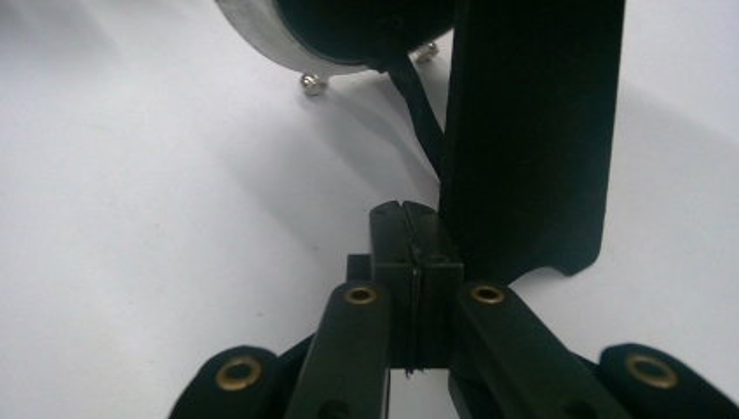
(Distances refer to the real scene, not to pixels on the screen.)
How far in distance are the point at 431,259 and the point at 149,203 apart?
0.367 ft

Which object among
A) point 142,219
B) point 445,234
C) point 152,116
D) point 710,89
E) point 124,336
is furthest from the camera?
point 710,89

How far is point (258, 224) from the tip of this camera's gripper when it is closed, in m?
0.054

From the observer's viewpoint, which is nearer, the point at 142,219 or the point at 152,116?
the point at 142,219

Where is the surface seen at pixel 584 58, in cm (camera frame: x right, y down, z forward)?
(6.3, -4.4, 11.1)

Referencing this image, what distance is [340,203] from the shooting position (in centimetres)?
14.2

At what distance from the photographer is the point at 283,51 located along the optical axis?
11.5 centimetres

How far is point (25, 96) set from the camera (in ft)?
0.525

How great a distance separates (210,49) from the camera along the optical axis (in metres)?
0.182

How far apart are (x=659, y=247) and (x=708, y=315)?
0.026 meters

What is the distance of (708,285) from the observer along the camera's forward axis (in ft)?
0.436

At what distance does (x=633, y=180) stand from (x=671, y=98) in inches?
2.41

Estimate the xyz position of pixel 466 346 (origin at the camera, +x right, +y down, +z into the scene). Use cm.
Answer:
(1.7, 2.5, 6.8)

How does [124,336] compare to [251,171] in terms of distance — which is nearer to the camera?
[124,336]

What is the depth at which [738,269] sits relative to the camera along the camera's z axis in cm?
13.7

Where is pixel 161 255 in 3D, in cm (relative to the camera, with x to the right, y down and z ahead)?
(-7.0, 1.6, 12.8)

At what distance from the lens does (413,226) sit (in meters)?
0.091

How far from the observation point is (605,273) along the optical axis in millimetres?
133

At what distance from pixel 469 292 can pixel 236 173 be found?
10.7 centimetres

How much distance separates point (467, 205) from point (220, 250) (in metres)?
0.085

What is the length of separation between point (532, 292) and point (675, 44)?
0.176 metres

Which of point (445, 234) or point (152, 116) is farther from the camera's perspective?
point (152, 116)

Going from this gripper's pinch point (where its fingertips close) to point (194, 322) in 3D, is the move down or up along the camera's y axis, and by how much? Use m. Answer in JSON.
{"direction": "down", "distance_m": 0.029}

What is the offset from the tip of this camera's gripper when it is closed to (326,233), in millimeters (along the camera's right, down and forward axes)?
(-24, 2, 23)

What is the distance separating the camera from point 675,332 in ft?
0.405

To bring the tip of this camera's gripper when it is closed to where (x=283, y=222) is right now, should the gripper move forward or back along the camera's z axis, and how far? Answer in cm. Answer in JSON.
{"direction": "forward", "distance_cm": 2.4}

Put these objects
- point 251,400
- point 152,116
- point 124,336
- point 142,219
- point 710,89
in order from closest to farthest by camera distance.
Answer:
point 251,400 < point 124,336 < point 142,219 < point 152,116 < point 710,89
